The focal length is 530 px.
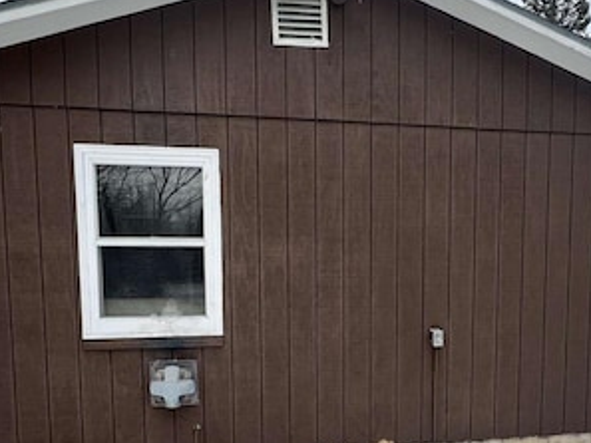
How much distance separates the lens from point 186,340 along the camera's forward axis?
363cm

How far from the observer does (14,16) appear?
3.42 meters

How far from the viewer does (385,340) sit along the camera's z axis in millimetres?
3828

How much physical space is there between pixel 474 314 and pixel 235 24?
8.69 feet

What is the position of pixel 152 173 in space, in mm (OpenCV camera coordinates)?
(-934, -284, 3715)

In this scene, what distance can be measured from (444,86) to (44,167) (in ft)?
9.11

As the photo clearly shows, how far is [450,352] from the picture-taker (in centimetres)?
388

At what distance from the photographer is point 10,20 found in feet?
11.3

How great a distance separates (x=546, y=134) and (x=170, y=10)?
2.81 metres

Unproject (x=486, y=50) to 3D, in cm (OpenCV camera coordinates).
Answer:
(141, -121, 407)

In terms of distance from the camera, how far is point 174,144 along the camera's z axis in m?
3.71

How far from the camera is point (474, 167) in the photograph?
402 centimetres

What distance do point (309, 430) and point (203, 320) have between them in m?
1.10

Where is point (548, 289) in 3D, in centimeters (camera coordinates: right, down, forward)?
(199, 54, 403)

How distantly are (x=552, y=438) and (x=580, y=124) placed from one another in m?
2.48

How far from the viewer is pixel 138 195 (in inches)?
145

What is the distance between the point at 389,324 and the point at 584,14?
2453cm

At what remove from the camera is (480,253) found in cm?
398
